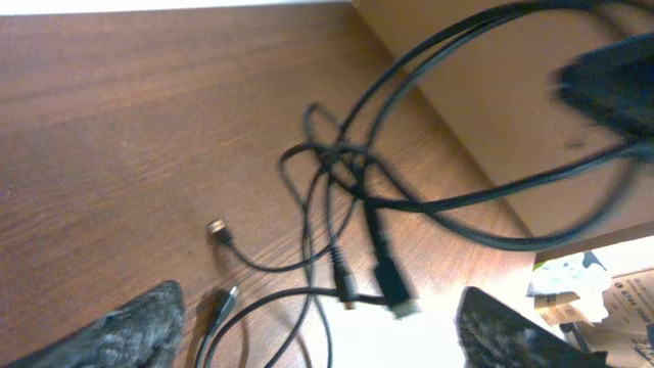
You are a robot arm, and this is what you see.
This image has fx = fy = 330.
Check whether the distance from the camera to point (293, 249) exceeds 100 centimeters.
no
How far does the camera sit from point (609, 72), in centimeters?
13.5 centimeters
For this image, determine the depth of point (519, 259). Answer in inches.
29.8 inches
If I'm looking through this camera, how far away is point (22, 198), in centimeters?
30.5 centimeters
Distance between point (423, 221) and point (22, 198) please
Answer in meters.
0.563 meters
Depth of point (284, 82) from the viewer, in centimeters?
58.4 centimeters
